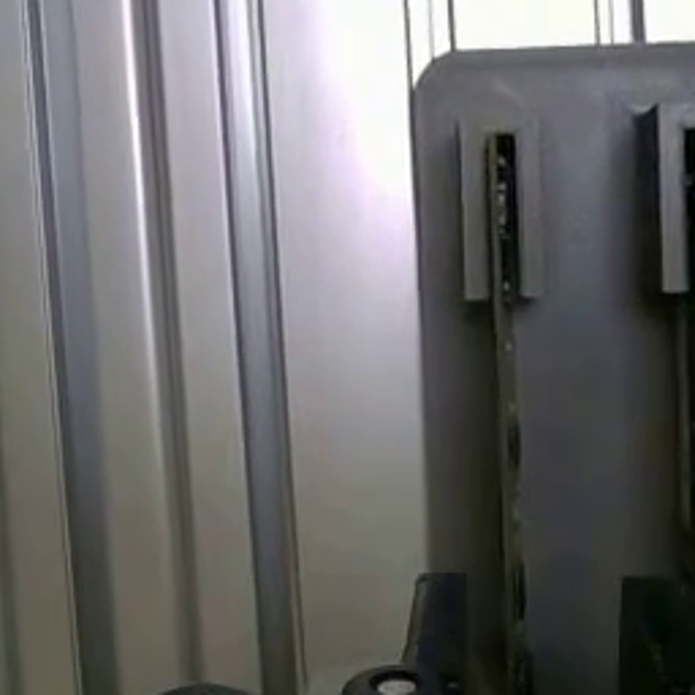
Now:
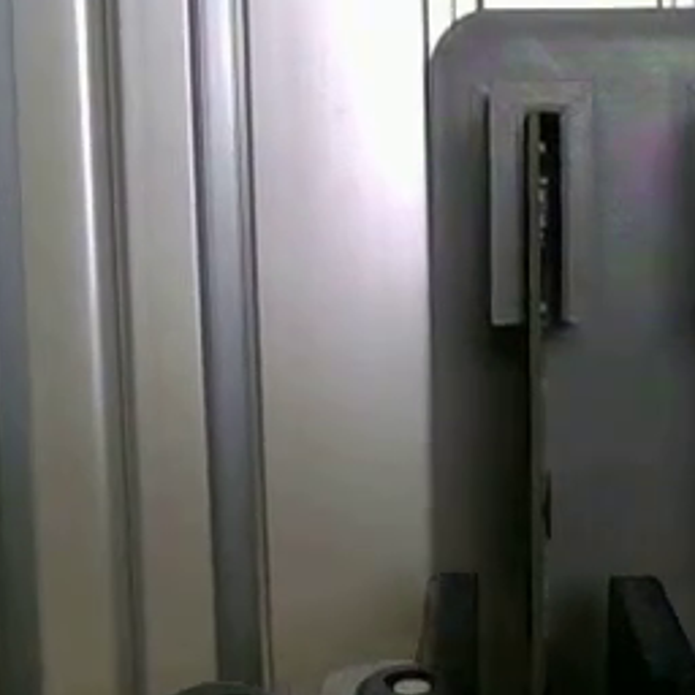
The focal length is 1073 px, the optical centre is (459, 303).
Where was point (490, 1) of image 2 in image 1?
[460, 43]
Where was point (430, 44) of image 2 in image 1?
[413, 79]
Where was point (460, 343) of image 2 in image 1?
[442, 318]
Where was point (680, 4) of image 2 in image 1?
[615, 39]
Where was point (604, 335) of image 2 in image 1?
[559, 309]
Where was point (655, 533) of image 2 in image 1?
[606, 466]
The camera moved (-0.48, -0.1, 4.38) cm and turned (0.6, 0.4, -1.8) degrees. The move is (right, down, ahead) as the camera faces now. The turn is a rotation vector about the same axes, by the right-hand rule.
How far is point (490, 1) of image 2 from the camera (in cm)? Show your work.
In image 1: (460, 43)
Lens distortion: small
Corrected for the turn = (460, 43) rotated by (-0.6, -0.4, 1.8) degrees = (460, 55)
Disparity in y = 55 - 1 = 54 px
Pixels from centre = 55 - 303 = -248 px
Depth = (focal length * move down - pixels from centre * move ahead) / disparity = (1073 * (-0.1) - (-248) * 4.38) / 54 = (-107.3 - (-1086.24)) / 54 = 978.94 / 54 = 18.1 cm
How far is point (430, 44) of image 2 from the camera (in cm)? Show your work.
In image 1: (413, 79)
Lens distortion: small
Corrected for the turn = (413, 79) rotated by (-0.6, -0.4, 1.8) degrees = (412, 89)
Disparity in y = 89 - 44 = 45 px
Pixels from centre = 89 - 303 = -214 px
Depth = (focal length * move down - pixels from centre * move ahead) / disparity = (1073 * (-0.1) - (-214) * 4.38) / 45 = (-107.3 - (-937.32)) / 45 = 830.02 / 45 = 18.4 cm
